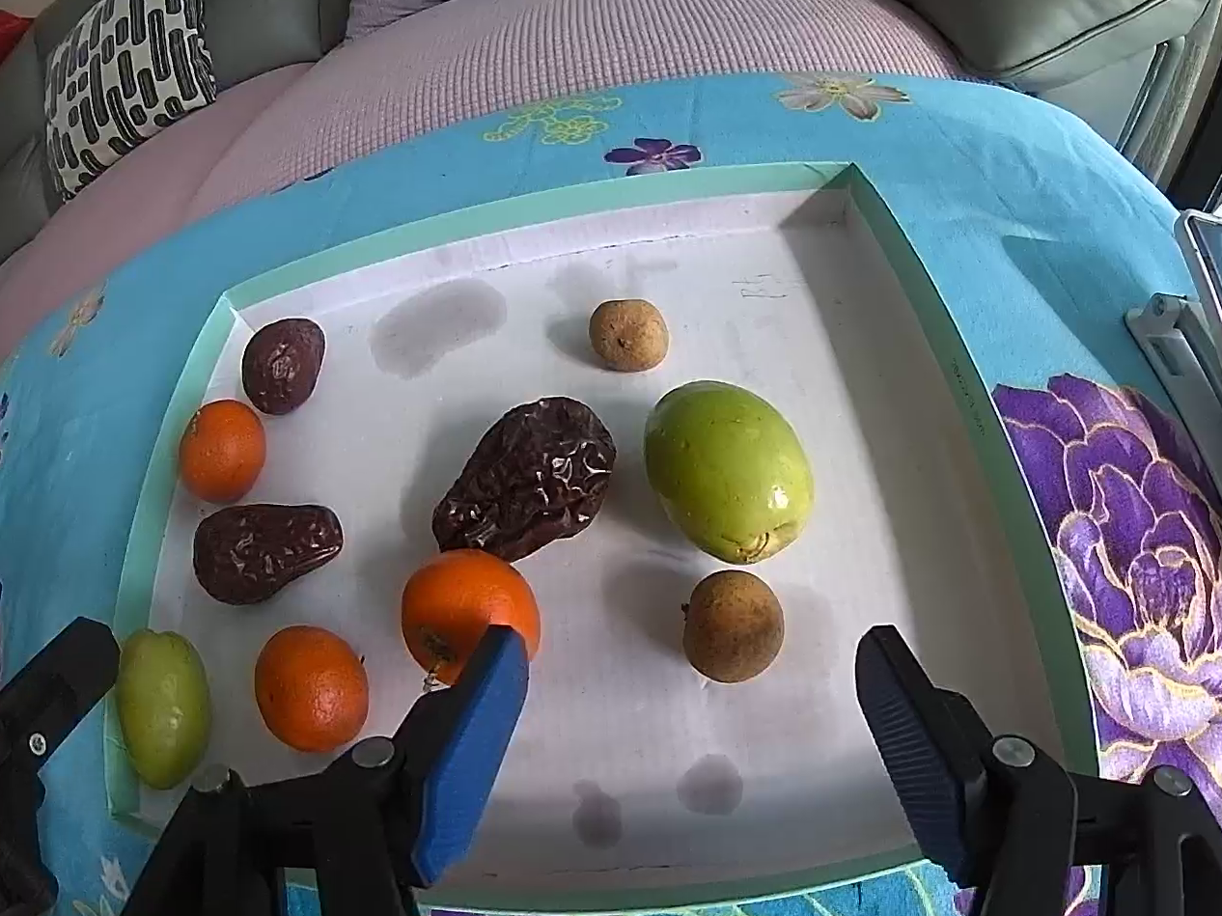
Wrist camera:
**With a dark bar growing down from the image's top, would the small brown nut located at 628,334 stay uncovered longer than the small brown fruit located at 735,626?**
no

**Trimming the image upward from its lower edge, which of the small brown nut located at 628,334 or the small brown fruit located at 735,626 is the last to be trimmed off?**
the small brown nut

